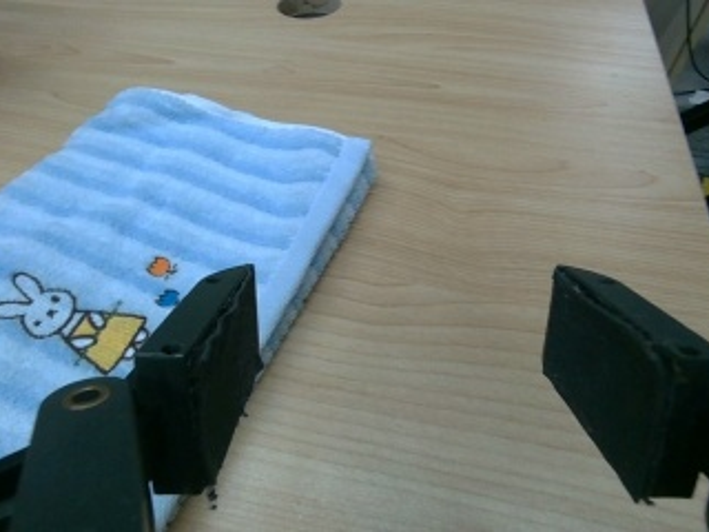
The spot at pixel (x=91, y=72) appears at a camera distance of 31.2 cm.
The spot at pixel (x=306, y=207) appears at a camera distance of 20.2 cm.
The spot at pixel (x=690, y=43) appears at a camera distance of 122.5 cm.
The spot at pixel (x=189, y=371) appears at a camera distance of 6.8 cm.
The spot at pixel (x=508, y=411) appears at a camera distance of 16.1 cm.
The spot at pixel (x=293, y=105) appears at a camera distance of 28.0 cm.
